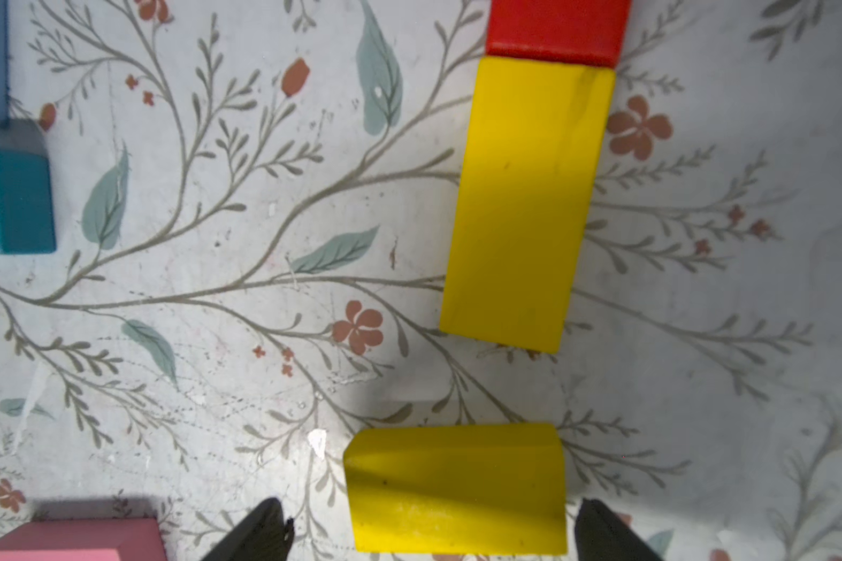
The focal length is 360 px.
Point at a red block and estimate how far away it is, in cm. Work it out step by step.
Pixel: (573, 32)
Edge pixels: (489, 23), (623, 34)
Apparent size = √((623 - 489)² + (34 - 23)²) = 134 px
Physical size ≈ 2.9 cm
Depth = focal length × physical size / apparent size = 360 × 2.9 / 134 = 7.8 cm
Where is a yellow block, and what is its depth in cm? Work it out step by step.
Pixel: (458, 489)
Edge pixels: (347, 489), (565, 489)
Apparent size = 565 - 347 = 218 px
Physical size ≈ 6.0 cm
Depth = focal length × physical size / apparent size = 360 × 6.0 / 218 = 9.9 cm
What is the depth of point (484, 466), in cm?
9.6
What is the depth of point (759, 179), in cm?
8.9
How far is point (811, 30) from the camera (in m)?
0.083
